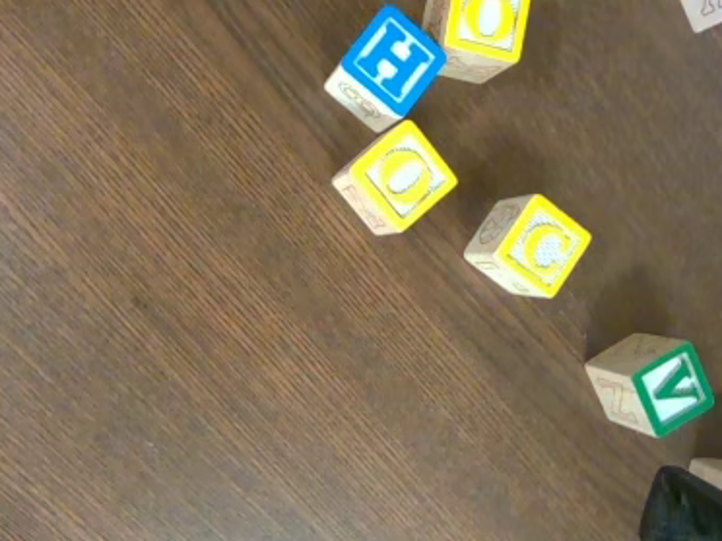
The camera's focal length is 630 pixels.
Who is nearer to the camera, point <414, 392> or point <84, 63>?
point <84, 63>
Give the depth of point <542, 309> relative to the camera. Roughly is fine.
28 cm
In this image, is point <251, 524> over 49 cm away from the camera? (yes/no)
no
